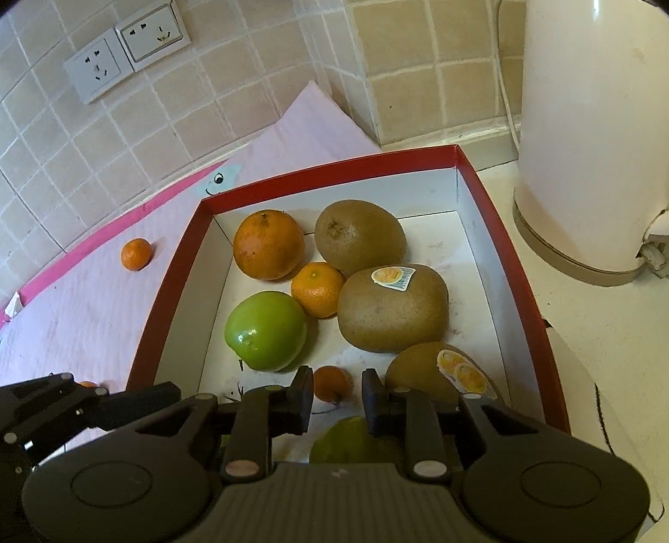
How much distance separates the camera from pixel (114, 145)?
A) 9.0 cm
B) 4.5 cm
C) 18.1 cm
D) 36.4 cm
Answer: D
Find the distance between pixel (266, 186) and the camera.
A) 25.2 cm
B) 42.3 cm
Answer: A
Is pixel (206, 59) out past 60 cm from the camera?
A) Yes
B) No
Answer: B
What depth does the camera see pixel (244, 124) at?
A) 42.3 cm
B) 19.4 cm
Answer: A
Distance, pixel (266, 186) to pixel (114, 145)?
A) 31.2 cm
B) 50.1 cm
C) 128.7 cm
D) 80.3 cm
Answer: A
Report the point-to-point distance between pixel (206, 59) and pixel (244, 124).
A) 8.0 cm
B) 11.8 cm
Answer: B
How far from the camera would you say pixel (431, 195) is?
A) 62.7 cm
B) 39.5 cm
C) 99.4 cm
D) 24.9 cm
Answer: D
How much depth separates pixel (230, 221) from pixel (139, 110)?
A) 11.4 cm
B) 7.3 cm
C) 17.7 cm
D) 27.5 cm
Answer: B
